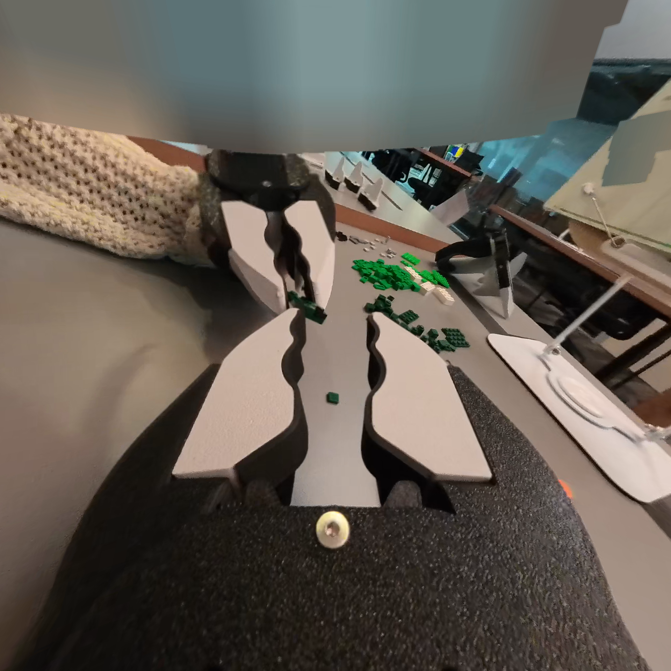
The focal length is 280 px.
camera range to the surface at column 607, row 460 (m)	0.29
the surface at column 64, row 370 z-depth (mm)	155
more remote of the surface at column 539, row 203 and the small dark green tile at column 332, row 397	surface at column 539, row 203
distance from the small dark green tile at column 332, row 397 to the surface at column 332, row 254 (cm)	10
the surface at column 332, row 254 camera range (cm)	19
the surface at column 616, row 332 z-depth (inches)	75
